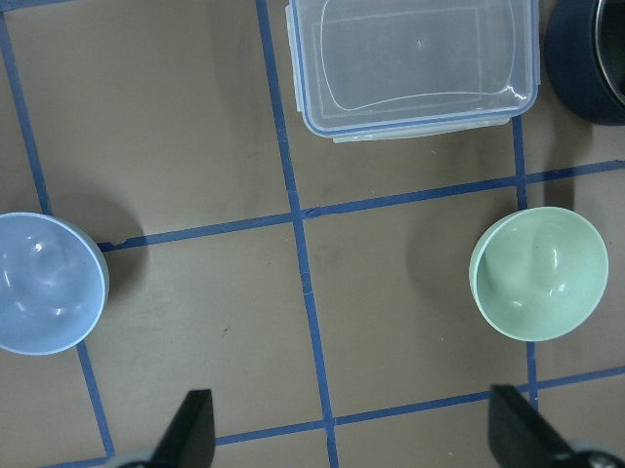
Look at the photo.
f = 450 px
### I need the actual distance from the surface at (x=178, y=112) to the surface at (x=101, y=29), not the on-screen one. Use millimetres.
Estimated: 101 mm.

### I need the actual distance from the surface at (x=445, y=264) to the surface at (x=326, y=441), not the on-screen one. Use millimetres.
Estimated: 241 mm.

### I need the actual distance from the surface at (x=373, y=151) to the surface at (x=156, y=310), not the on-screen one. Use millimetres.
Estimated: 279 mm.

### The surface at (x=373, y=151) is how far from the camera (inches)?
Around 18 in.

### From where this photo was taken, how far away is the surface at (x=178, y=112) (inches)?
The depth is 17 in.

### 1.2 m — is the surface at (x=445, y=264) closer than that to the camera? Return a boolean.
True

